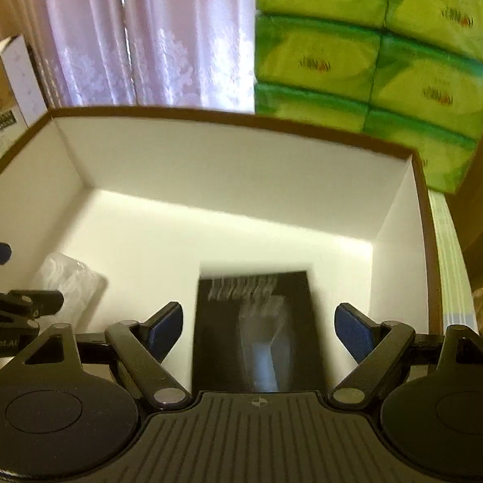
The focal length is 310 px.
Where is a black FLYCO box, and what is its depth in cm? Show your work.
Location: (256, 338)
Edges: (194, 333), (317, 331)
Size in the image = sqrt((317 - 194)**2 + (333 - 331)**2) = 123 px
Actual size ~ 8.1 cm
Distance from the camera = focal length * actual size / size in the image = 310 * 8.1 / 123 = 20.4 cm
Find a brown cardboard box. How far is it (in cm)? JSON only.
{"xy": [13, 103], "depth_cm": 30.3}
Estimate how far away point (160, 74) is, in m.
1.12
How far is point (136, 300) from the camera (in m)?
0.25
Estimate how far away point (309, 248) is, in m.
0.28
